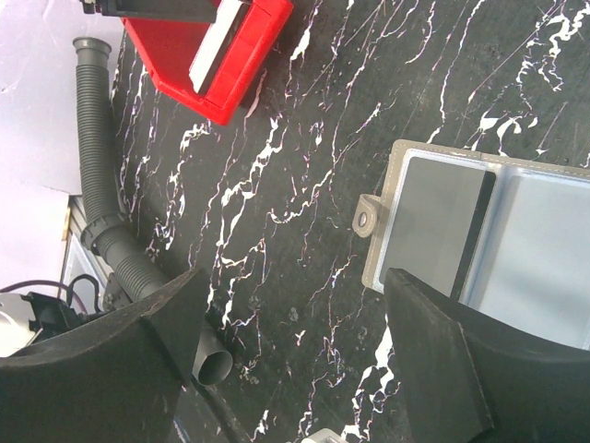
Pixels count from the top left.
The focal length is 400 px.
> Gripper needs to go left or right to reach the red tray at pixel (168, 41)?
left
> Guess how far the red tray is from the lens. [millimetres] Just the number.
382
